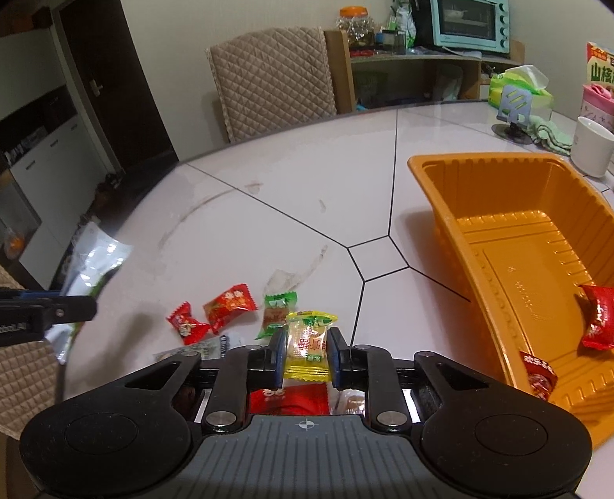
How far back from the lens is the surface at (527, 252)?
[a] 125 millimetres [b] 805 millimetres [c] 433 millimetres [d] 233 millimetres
[d]
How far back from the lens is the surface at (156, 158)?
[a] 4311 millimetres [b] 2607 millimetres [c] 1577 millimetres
[b]
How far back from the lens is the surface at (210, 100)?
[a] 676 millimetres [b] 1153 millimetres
[b]
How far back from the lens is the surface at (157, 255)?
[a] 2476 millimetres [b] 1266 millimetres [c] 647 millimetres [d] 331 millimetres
[d]
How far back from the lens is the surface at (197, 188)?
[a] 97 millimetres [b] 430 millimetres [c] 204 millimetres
[b]
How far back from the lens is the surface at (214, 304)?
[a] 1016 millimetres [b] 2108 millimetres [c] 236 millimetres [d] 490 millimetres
[c]
